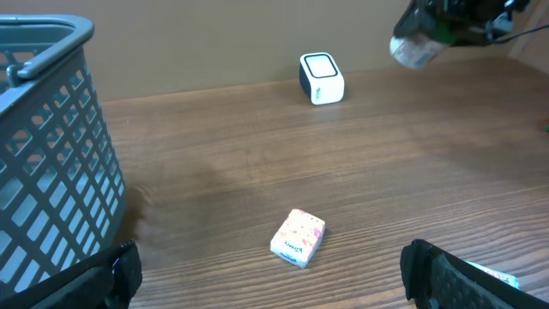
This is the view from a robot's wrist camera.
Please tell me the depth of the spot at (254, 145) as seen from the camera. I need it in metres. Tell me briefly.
From the lens, the spot at (254, 145) is about 0.590 metres away.
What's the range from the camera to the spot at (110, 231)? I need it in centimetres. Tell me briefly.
The estimated depth of the spot at (110, 231) from the camera is 39.0 centimetres.
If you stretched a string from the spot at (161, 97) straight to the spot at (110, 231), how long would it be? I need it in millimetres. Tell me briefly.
Going straight from the spot at (161, 97) to the spot at (110, 231) covers 437 millimetres.
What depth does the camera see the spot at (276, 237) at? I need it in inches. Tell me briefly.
The distance between the lens and the spot at (276, 237) is 15.8 inches.
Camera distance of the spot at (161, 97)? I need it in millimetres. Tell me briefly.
The camera sees the spot at (161, 97) at a depth of 734 millimetres.
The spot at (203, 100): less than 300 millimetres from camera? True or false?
false
